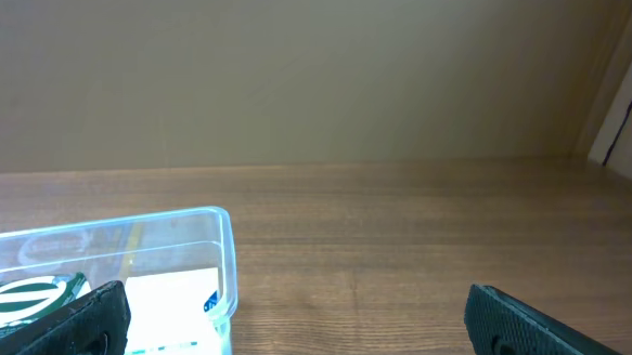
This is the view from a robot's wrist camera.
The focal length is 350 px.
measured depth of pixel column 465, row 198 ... 0.522 m
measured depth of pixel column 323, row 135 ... 0.617 m
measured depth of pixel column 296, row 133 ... 0.612 m
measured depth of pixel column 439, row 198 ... 0.522 m
